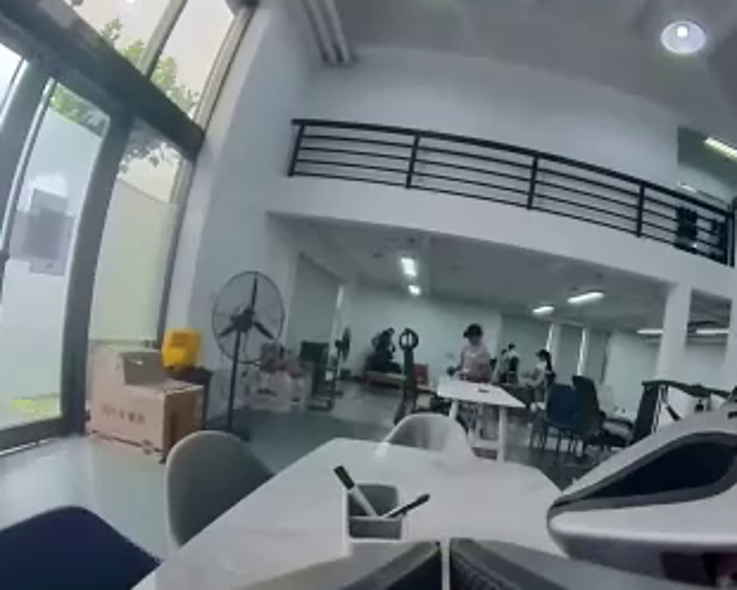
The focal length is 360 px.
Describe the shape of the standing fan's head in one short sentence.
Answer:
The fan's head is round.
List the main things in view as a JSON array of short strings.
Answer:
["table", "chairs", "pen holder", "pens", "standing fan", "cardboard box", "railing", "windows", "people", "ceiling lights"]
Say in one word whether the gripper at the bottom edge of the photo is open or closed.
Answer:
Closed
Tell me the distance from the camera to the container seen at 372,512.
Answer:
Approx. 0.48 m
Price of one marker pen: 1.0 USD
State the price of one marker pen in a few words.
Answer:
1.0 USD
